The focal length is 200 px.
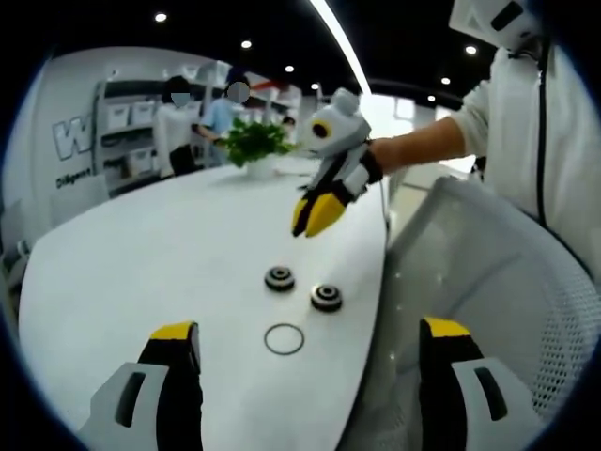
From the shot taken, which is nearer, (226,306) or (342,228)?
(226,306)

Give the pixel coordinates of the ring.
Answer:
(285, 339)

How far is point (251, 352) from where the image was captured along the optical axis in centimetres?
17.6

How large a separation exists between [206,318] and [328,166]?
25.3 cm

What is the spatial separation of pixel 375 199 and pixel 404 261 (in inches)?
17.56

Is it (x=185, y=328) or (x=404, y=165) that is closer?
(x=185, y=328)

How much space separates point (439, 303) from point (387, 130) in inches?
208.67

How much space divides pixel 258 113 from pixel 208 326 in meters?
3.90

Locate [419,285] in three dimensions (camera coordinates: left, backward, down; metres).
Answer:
(-0.162, -0.245, 0.077)

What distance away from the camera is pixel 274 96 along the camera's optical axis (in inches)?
123.95

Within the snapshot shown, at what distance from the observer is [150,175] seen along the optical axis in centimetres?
165.6

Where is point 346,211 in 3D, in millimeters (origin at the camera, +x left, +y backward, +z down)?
(-121, -577, -56)

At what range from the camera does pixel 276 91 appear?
313.8 centimetres

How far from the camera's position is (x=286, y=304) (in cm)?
24.6

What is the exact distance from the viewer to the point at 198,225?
17.12 inches

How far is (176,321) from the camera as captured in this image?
0.625 ft

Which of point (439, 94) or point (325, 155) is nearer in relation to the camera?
point (325, 155)

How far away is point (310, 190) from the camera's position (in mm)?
252

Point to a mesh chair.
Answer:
(489, 282)
